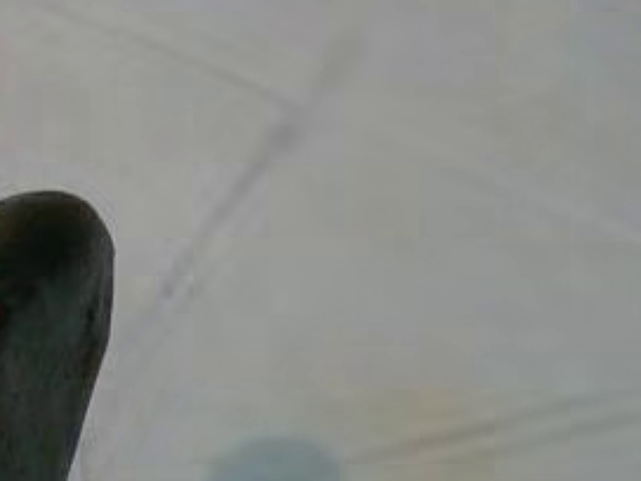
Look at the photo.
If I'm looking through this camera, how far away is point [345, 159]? 20.9 cm
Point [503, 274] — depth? 18.5 cm
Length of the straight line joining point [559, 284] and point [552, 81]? 8.1 cm
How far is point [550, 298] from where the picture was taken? 18.1 cm
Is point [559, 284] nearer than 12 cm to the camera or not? Nope
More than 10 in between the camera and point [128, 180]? Nope
